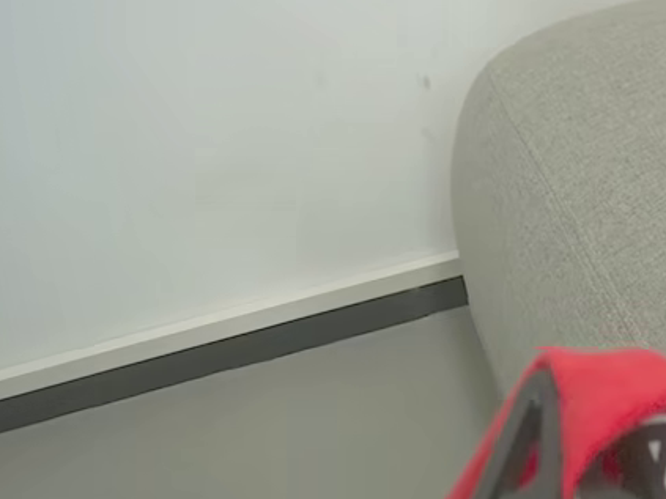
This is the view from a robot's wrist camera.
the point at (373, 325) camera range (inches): 30.2
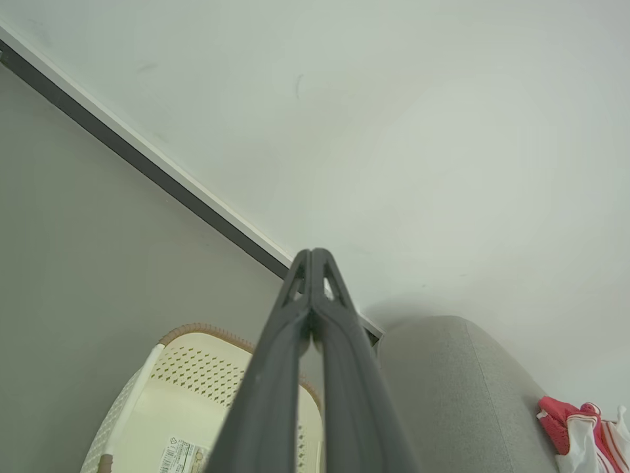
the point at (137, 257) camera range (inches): 21.0
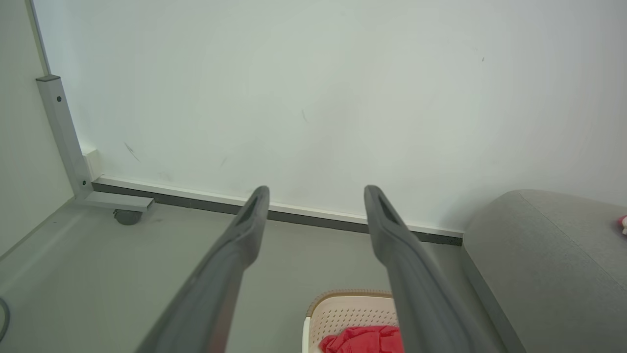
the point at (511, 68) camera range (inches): 21.9
